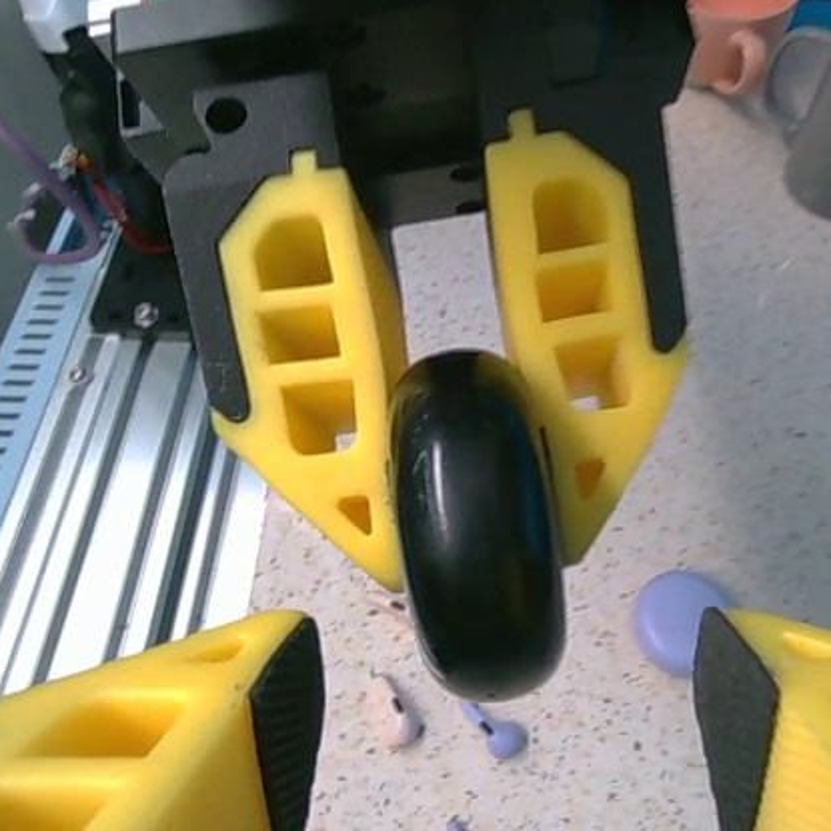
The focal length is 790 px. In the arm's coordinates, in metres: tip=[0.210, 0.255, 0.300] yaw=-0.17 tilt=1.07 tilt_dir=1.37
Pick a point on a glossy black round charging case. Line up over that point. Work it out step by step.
Glossy black round charging case: at (479, 551)
Spot straight below the gripper: (509, 649)
Gap right in the image ≈ -0.005 m
Gap up in the image ≈ 0.009 m
Image right, in the arm's axes = (cos(yaw), sin(yaw)) = (cos(-0.17), sin(-0.17)) = (0.986, -0.169)
Image up, in the arm's axes = (-sin(yaw), cos(yaw)) = (0.169, 0.986)
Move = gap right × image right + gap up × image up = -0.005 × (0.986, -0.169) + 0.009 × (0.169, 0.986) = (-0.003, 0.010) m
Goal = tip + move = (0.210, 0.255) + (-0.003, 0.010) = (0.207, 0.265) m
Length of the move = √((-0.003)² + 0.010²) = 0.010 m
Lined up already (within 0.02 m)? 0.010 < 0.02, so yes
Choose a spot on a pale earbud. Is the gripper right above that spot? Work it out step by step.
Pale earbud: at (391, 713)
Spot straight below the gripper: (509, 649)
Gap right in the image ≈ -0.033 m
Gap up in the image ≈ 0.046 m (measured in the arm's xy plane; from this camera angle, the point appears below the landing spot)
Image right, in the arm's axes = (cos(yaw), sin(yaw)) = (cos(-0.17), sin(-0.17)) = (0.986, -0.169)
Image up, in the arm's axes = (-sin(yaw), cos(yaw)) = (0.169, 0.986)
Move = gap right × image right + gap up × image up = -0.033 × (0.986, -0.169) + 0.046 × (0.169, 0.986) = (-0.025, 0.051) m
Goal = tip + move = (0.210, 0.255) + (-0.025, 0.051) = (0.185, 0.306) m
Length of the move = √((-0.025)² + 0.051²) = 0.057 m
Lined up (within 0.02 m)? 0.057 ≥ 0.02, so no
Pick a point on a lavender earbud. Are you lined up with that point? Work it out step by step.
Lavender earbud: at (497, 735)
Spot straight below the gripper: (509, 649)
Gap right in the image ≈ 0.014 m
Gap up in the image ≈ 0.037 m (measured in the arm's xy plane; from this camera angle, the point appears below the landing spot)
Image right, in the arm's axes = (cos(yaw), sin(yaw)) = (cos(-0.17), sin(-0.17)) = (0.986, -0.169)
Image up, in the arm's axes = (-sin(yaw), cos(yaw)) = (0.169, 0.986)
Move = gap right × image right + gap up × image up = 0.014 × (0.986, -0.169) + 0.037 × (0.169, 0.986) = (0.020, 0.034) m
Goal = tip + move = (0.210, 0.255) + (0.020, 0.034) = (0.230, 0.289) m
Length of the move = √(0.020² + 0.034²) = 0.039 m
Lined up (within 0.02 m)? 0.039 ≥ 0.02, so no
